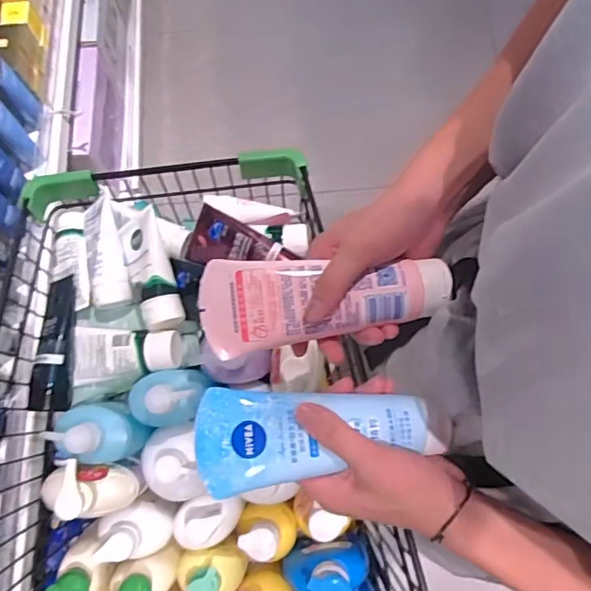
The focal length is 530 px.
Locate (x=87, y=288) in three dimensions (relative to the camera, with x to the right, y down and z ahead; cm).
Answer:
(-26.2, -0.9, 67.1)

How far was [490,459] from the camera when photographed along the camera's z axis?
0.290 metres

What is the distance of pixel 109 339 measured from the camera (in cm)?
64.2

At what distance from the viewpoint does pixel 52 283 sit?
2.222ft

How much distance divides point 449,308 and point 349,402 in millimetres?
95

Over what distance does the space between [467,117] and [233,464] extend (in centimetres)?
28.3

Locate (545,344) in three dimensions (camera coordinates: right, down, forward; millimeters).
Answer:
(116, 23, 248)

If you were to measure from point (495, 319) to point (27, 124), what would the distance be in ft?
3.226

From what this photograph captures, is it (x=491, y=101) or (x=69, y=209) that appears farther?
(x=69, y=209)

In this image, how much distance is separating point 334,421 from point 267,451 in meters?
0.047

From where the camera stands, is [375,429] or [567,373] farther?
[375,429]

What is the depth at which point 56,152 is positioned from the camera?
40.12 inches

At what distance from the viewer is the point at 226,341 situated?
1.204 ft

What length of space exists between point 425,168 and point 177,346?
1.300 ft

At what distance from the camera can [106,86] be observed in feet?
4.096

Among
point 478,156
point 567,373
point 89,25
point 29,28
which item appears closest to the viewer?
point 567,373

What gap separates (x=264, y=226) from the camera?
670mm

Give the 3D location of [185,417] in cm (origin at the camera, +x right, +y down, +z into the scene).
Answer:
(-13.4, 14.8, 64.9)

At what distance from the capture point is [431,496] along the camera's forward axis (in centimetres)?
33.0

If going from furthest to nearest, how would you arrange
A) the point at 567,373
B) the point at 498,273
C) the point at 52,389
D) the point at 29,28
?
the point at 29,28, the point at 52,389, the point at 498,273, the point at 567,373

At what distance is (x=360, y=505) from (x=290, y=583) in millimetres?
407

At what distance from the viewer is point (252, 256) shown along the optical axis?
0.638 meters

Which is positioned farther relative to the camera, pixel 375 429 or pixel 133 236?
pixel 133 236
